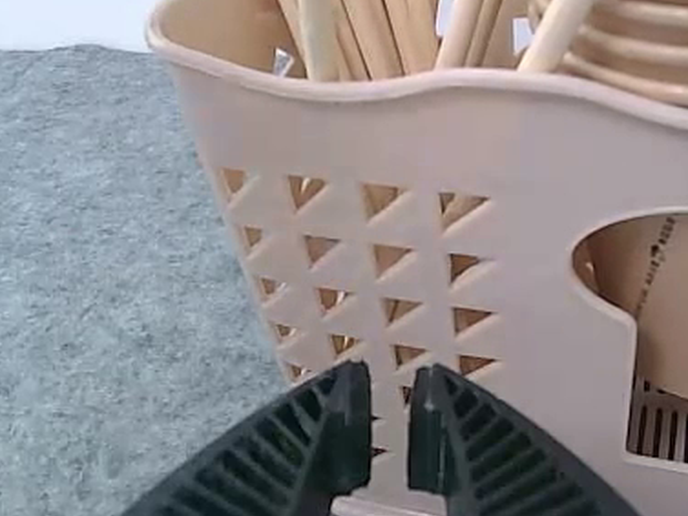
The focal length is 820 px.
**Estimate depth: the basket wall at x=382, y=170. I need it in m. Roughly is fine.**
about 0.15 m

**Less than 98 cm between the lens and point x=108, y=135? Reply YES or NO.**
YES

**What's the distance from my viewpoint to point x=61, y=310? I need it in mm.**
about 349 mm

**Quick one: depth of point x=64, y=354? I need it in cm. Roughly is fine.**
about 33 cm

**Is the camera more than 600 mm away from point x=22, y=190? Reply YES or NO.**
NO

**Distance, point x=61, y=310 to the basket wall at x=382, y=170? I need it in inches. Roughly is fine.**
about 9 in

